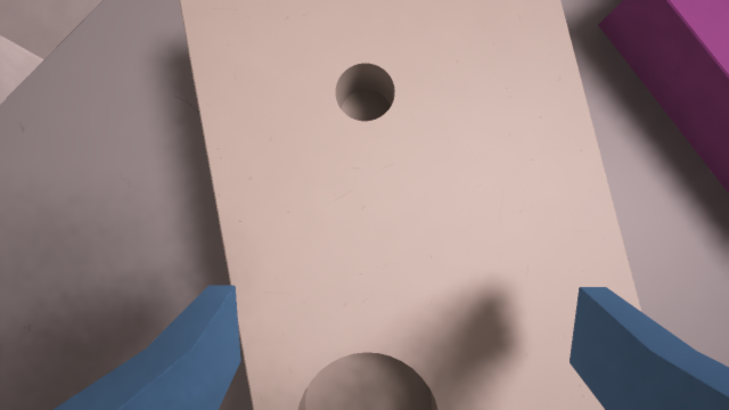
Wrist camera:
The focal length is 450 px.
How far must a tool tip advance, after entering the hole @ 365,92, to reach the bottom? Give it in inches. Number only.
0.9
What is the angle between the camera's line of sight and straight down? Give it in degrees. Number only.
5
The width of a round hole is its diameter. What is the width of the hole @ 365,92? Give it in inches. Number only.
0.7
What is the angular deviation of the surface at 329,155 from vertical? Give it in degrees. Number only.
90
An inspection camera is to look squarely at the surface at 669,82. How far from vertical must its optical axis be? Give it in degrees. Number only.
90
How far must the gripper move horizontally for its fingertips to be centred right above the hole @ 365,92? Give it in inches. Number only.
2.6
